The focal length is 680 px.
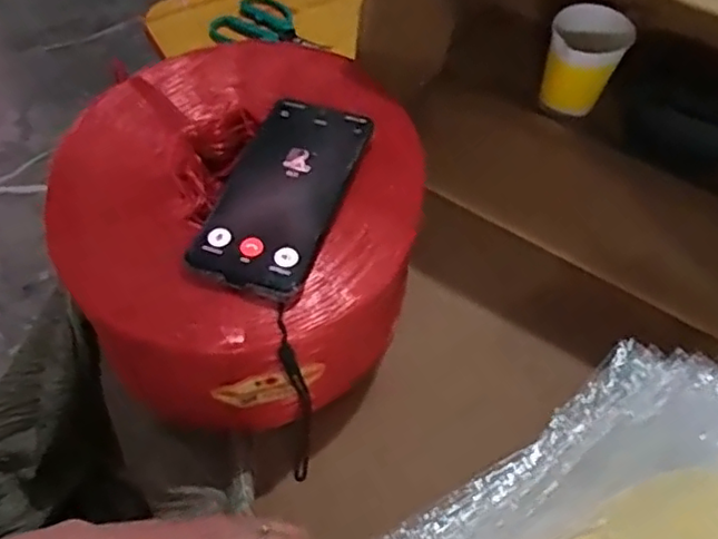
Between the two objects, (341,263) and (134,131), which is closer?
(341,263)

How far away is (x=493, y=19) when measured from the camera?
0.799 metres

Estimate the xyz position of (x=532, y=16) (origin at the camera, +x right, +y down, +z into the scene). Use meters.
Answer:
(0.191, -0.282, 0.790)

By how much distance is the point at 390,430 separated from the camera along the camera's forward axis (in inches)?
22.56

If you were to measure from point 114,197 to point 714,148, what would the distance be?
0.524 m

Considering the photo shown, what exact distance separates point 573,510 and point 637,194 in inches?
13.69

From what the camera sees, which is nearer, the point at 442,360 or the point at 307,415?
the point at 307,415

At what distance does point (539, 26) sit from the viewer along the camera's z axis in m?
0.796

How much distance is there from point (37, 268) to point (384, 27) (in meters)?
1.160

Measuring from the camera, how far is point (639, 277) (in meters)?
0.593

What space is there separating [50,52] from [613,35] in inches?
66.74

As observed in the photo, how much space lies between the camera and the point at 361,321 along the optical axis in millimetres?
444

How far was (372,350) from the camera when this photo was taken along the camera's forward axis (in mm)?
507

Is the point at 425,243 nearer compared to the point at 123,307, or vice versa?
the point at 123,307

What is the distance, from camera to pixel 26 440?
0.771 metres

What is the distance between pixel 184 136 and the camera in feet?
1.670

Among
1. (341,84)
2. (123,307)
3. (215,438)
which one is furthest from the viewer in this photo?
(341,84)

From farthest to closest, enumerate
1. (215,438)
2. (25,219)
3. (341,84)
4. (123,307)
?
(25,219) → (341,84) → (215,438) → (123,307)

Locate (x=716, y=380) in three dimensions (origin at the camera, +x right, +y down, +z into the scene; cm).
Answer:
(23.7, 7.4, 48.5)

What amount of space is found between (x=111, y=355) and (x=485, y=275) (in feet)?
1.048

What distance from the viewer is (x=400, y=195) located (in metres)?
0.474

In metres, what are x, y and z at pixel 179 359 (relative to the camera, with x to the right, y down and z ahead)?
(-0.109, 0.055, 0.407)

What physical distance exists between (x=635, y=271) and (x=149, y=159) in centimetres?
40.6
